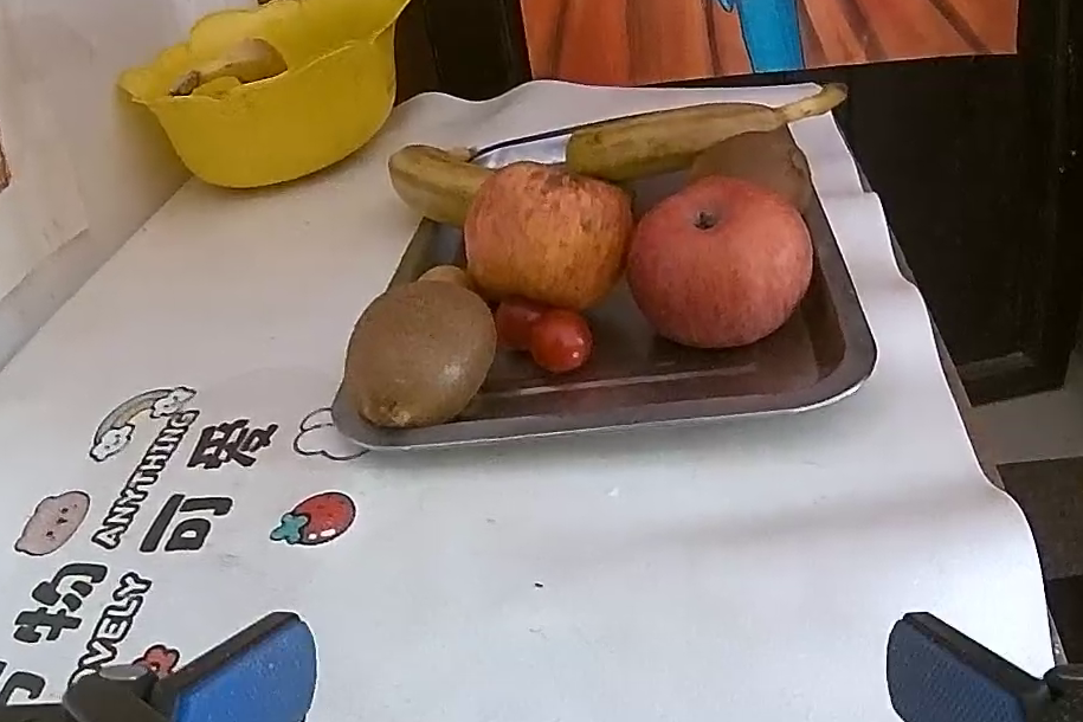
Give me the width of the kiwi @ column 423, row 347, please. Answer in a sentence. The real width of the kiwi @ column 423, row 347 is roughly 5.5 centimeters.
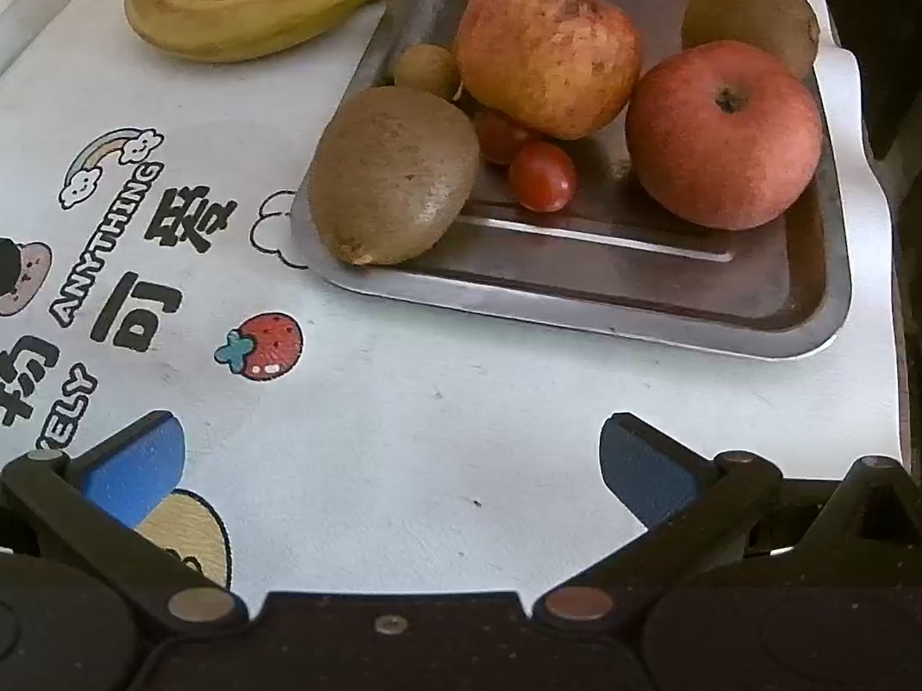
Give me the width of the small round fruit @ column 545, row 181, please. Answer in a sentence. The real width of the small round fruit @ column 545, row 181 is roughly 2.6 centimeters.
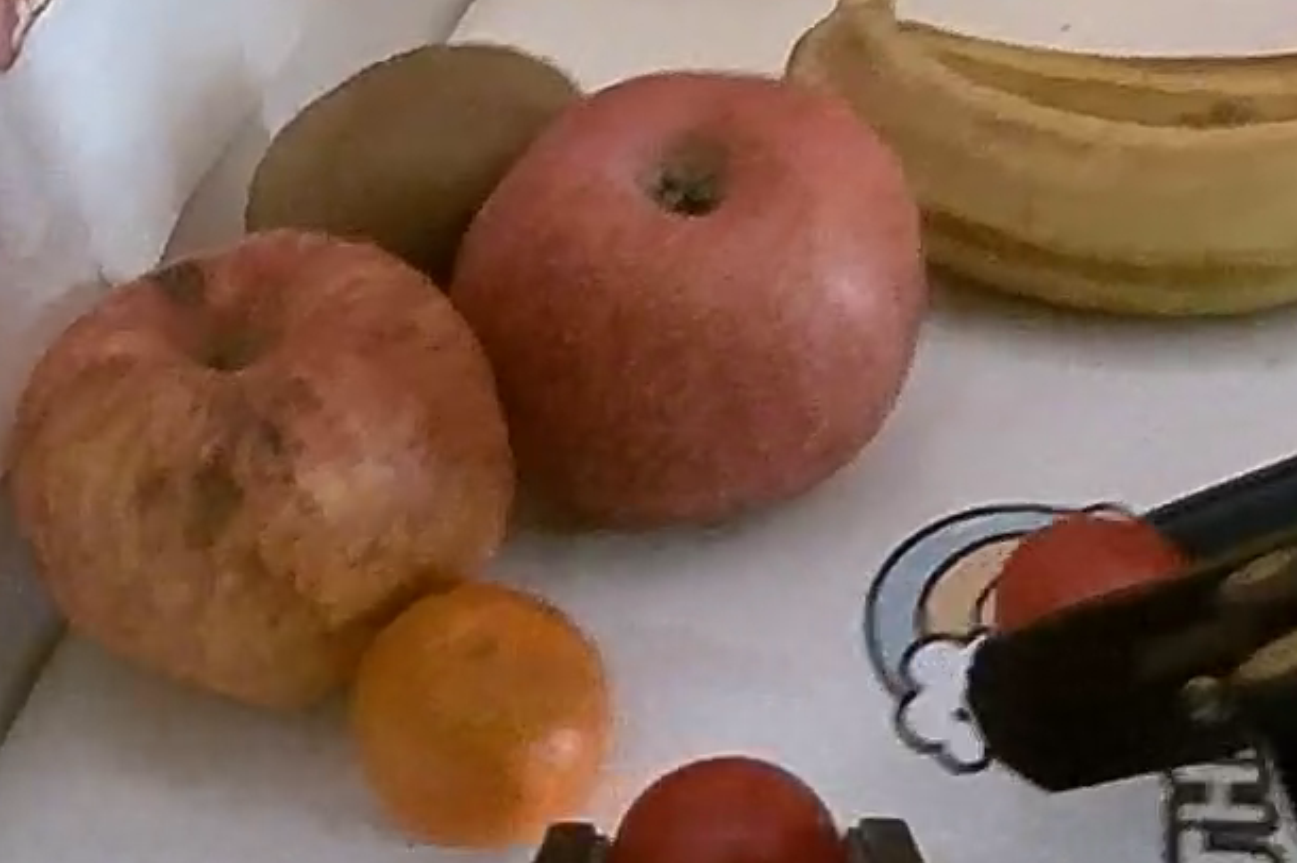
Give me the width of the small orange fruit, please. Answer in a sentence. The real width of the small orange fruit is roughly 3.2 centimeters.
